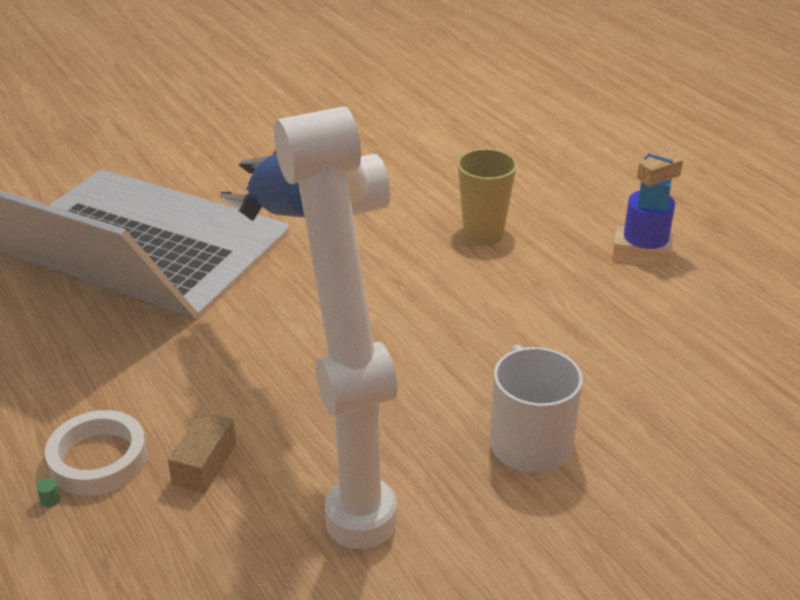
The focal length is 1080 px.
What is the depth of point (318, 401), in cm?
122.1
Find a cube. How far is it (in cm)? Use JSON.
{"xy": [654, 196], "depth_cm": 136.8}
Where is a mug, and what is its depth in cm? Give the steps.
Pixel: (530, 424)
Edge pixels: (528, 471), (540, 348)
Apparent size = sqrt((540 - 528)**2 + (471 - 348)**2) = 124 px
True size ~ 12.9 cm
Depth = focal length * true size / apparent size = 1080 * 12.9 / 124 = 112.4 cm
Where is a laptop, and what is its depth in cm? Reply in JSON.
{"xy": [160, 224], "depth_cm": 148.7}
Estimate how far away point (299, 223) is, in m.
1.51
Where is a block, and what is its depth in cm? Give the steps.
Pixel: (659, 169)
Edge pixels: (637, 176), (682, 162)
Apparent size = sqrt((682 - 637)**2 + (176 - 162)**2) = 47 px
True size ~ 5.9 cm
Depth = focal length * true size / apparent size = 1080 * 5.9 / 47 = 135.6 cm
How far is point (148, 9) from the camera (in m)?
2.11
